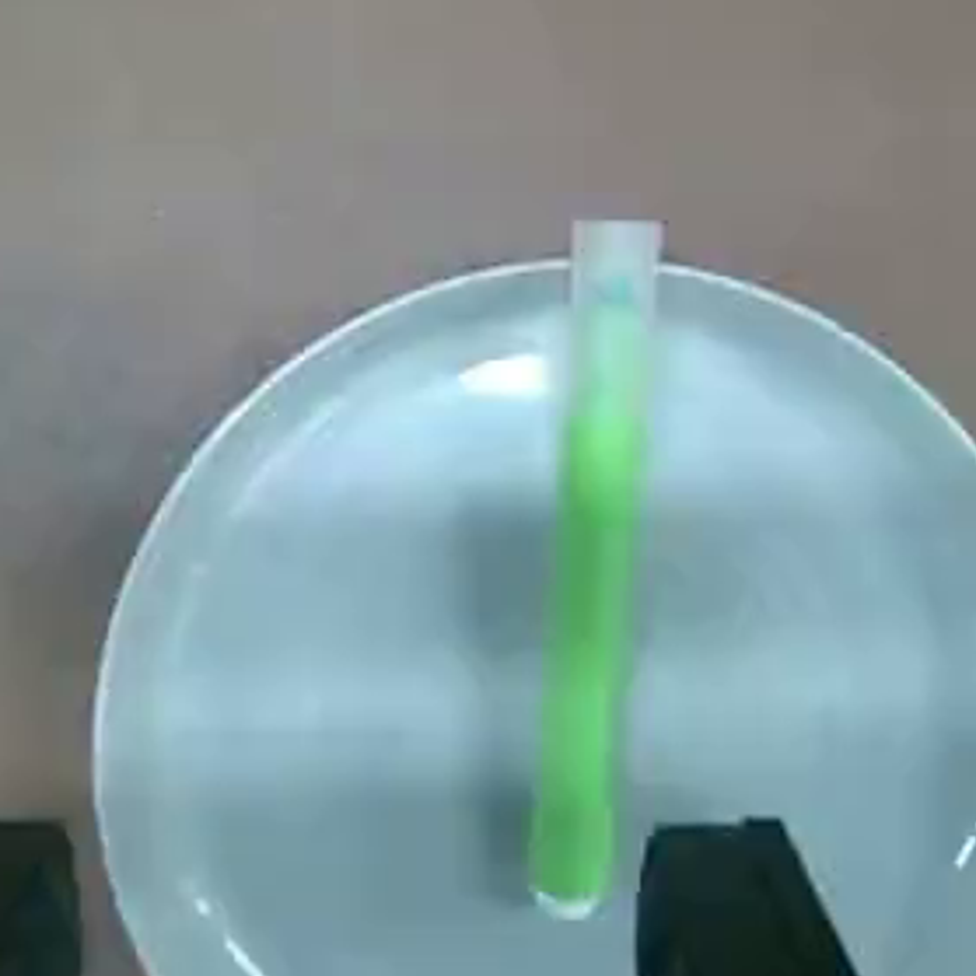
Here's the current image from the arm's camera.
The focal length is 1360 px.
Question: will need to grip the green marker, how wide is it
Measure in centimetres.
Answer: 1.6 cm

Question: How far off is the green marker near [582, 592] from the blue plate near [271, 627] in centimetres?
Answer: 6.0 cm

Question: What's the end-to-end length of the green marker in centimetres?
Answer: 13.1 cm

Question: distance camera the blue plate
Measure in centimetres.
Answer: 26.2 cm

